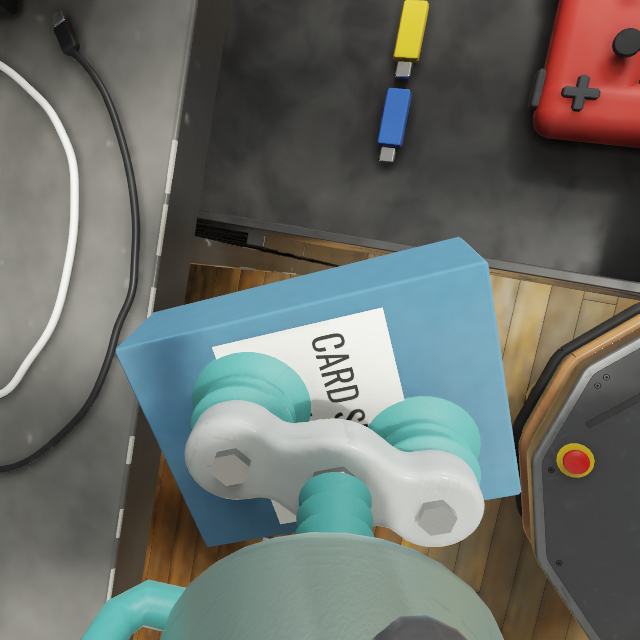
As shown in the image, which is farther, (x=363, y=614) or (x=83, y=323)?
(x=83, y=323)

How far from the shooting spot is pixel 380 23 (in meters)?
0.344

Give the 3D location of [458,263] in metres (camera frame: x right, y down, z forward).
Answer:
(0.033, -0.014, 0.114)

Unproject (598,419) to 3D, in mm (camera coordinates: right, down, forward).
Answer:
(376, 134, 638)

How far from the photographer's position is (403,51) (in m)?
0.333

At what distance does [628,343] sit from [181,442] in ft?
2.182

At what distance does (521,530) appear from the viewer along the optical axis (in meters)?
0.916

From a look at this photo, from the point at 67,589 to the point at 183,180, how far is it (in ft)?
0.790

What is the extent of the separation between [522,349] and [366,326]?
2.833 feet

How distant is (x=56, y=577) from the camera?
0.895 feet

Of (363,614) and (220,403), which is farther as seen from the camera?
(220,403)

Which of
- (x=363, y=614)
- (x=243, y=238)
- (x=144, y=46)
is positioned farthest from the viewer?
(x=243, y=238)

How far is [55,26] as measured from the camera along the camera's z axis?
247mm

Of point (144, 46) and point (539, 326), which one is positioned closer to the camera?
point (144, 46)

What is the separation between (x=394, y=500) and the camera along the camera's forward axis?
0.353 feet

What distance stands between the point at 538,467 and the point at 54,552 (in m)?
0.607

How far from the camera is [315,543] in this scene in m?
0.062

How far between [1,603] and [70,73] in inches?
12.14

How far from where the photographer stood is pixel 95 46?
0.805ft

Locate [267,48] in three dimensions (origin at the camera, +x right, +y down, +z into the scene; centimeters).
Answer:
(-4.1, -21.0, 36.6)

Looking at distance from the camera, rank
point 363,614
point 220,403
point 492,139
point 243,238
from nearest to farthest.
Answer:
point 363,614 → point 220,403 → point 492,139 → point 243,238

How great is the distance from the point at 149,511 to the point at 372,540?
26.5cm

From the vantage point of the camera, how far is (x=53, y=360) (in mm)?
264
